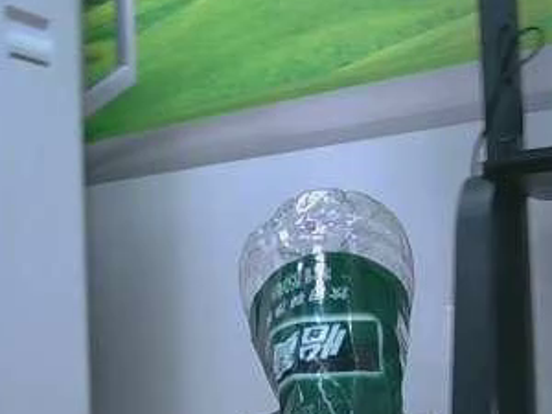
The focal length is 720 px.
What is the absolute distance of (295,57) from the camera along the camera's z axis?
1.200m

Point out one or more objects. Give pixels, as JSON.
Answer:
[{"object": "green label", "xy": [324, 328]}]

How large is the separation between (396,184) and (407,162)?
0.036 m

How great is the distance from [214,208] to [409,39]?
1.451 ft

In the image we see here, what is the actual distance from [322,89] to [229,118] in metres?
0.193

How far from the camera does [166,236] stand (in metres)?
1.341

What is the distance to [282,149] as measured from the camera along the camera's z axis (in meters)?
1.203

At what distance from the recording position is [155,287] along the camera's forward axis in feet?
4.426

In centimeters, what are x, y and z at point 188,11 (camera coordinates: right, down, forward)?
(-15.7, -35.1, 134.3)

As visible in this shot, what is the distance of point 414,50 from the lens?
107.7 cm

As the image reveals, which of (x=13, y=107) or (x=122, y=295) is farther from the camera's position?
(x=122, y=295)

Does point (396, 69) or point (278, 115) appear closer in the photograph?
point (396, 69)

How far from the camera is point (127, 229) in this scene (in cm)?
140.0

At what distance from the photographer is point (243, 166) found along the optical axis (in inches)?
49.12

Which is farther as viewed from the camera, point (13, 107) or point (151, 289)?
point (151, 289)

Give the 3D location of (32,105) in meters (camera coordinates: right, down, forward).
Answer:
(-0.345, -0.142, 1.048)

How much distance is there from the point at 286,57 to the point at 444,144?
1.054 ft

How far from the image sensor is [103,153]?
4.754ft
